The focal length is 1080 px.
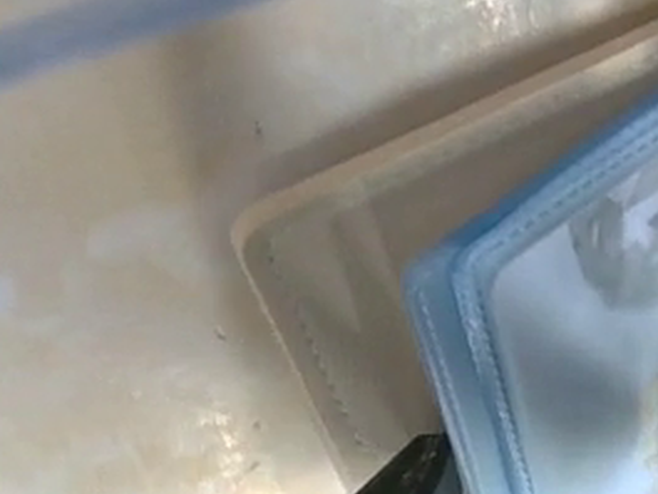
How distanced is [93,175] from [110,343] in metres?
0.02

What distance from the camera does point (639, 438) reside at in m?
0.16

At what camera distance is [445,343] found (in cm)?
13.4

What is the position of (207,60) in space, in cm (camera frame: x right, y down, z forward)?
(-1.2, -1.9, 11.7)

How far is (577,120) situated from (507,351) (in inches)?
1.20

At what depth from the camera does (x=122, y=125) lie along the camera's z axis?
4.65 inches

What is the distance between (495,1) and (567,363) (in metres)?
0.05

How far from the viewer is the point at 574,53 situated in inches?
5.04

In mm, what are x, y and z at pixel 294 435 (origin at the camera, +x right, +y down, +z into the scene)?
(-4, 26, 148)

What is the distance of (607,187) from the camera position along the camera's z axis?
13.0 centimetres

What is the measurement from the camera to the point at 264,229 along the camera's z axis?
0.425ft

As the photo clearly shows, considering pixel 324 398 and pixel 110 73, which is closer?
pixel 110 73

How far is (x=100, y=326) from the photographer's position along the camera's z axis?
13.0 centimetres

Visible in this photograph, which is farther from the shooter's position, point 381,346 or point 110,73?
point 381,346

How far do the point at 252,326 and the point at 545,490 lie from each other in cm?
5.0

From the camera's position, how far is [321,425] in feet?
0.49

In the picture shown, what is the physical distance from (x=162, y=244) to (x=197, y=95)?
0.02m

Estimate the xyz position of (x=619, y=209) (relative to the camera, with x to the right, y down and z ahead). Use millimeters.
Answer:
(37, -5, 132)

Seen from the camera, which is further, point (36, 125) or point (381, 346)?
point (381, 346)

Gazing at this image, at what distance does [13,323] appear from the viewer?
0.416ft

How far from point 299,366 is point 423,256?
2.3 centimetres
